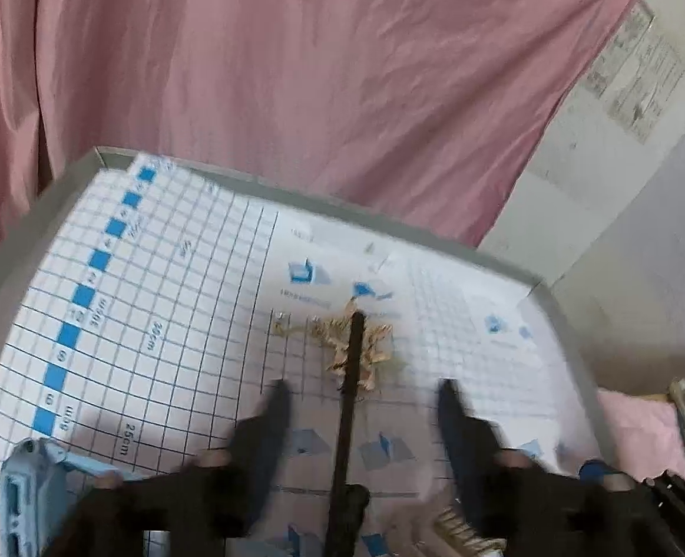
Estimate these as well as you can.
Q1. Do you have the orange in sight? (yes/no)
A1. no

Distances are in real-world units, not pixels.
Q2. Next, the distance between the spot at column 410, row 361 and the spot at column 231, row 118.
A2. roughly 0.536 metres

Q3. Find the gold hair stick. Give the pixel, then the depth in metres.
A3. column 337, row 335, 0.191 metres

